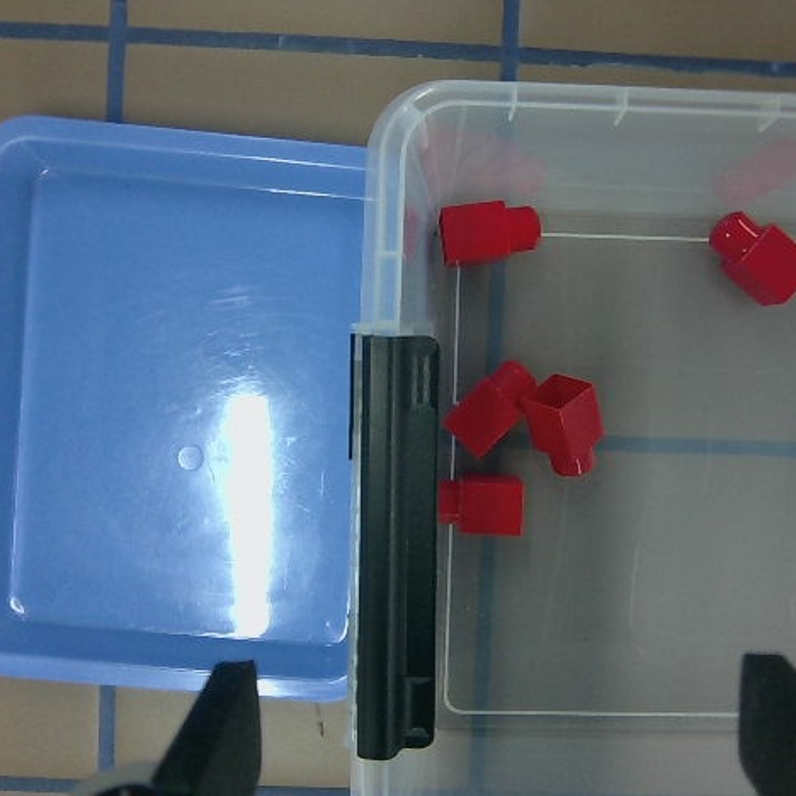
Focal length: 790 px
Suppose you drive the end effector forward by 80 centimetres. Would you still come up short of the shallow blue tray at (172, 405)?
nope
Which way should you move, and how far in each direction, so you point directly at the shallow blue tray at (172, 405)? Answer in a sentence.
That's 17.8 centimetres left and 1.0 centimetres up.
